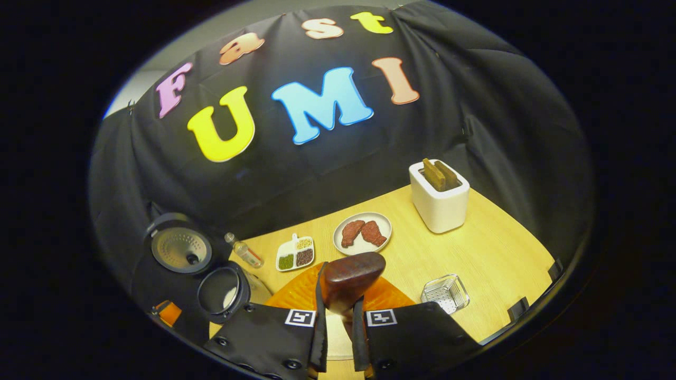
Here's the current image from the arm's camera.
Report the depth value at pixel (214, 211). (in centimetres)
about 72.8 centimetres

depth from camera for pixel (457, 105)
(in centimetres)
about 62.5 centimetres

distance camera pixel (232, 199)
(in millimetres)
about 718 millimetres

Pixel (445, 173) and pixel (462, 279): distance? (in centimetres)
about 32.6 centimetres

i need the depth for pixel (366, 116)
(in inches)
about 25.7 inches

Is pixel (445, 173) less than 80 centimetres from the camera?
yes

